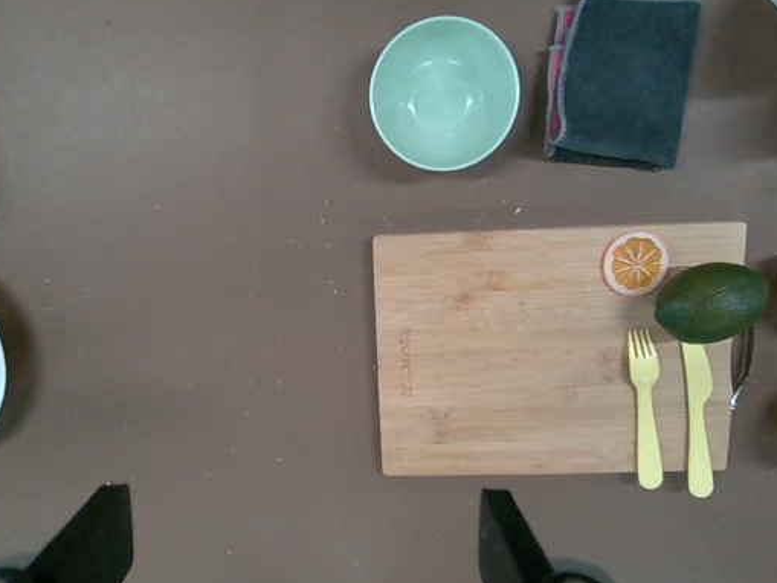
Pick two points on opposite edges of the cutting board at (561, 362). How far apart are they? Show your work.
Real size ≈ 23.5 cm
Edges: (559, 229), (564, 472)
Apparent size = √((564 - 559)² + (472 - 229)²) = 243 px
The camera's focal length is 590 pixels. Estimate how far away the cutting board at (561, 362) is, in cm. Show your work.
Depth = focal length × real size / apparent size = 590 × 23.5 / 243 = 57.1 cm
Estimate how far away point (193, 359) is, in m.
0.592
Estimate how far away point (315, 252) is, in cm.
56.2
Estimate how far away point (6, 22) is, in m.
0.542
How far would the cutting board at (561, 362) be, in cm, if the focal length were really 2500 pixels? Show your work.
Depth = focal length × real size / apparent size = 2500 × 23.5 / 243 = 241.8 cm
